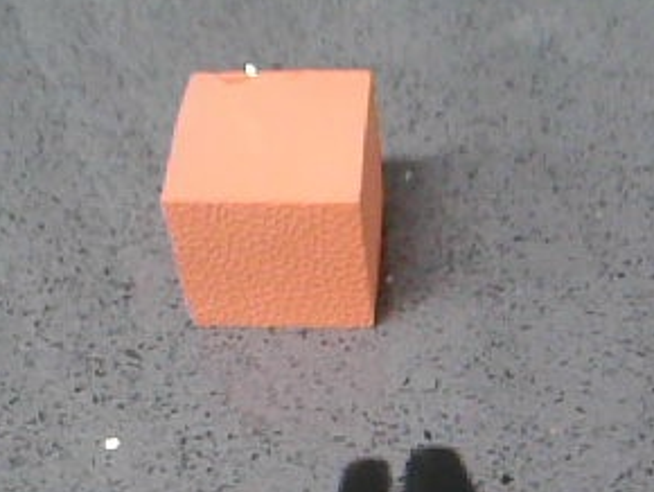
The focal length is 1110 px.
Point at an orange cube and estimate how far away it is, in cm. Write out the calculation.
Location: (274, 170)
Endpoints: (272, 73), (272, 326)
Apparent size = 326 - 73 = 253 px
True size ≈ 8.1 cm
Depth = focal length · true size / apparent size = 1110 · 8.1 / 253 = 35.5 cm
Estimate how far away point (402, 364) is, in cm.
35.0
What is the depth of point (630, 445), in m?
0.326
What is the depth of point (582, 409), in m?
0.336
